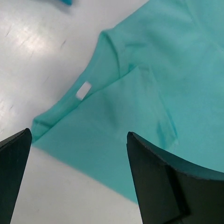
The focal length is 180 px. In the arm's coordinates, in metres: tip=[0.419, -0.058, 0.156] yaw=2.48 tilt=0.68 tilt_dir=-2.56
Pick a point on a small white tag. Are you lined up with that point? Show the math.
Small white tag: at (84, 90)
Spot straight below the gripper: (59, 103)
Offset right in the picture ≈ 0.039 m
Offset up in the picture ≈ 0.019 m
Picture right, in the arm's axes = (cos(yaw), sin(yaw)) = (cos(2.48), sin(2.48)) = (-0.789, 0.614)
Picture up, in the arm's axes = (-sin(yaw), cos(yaw)) = (-0.614, -0.789)
Move = offset right × picture right + offset up × picture up = 0.039 × (-0.789, 0.614) + 0.019 × (-0.614, -0.789) = (-0.042, 0.009) m
New position = tip + move = (0.419, -0.058) + (-0.042, 0.009) = (0.377, -0.049) m
Distance to move = √((-0.042)² + 0.009²) = 0.043 m
Lined up (within 0.02 m)? 0.043 ≥ 0.02, so no
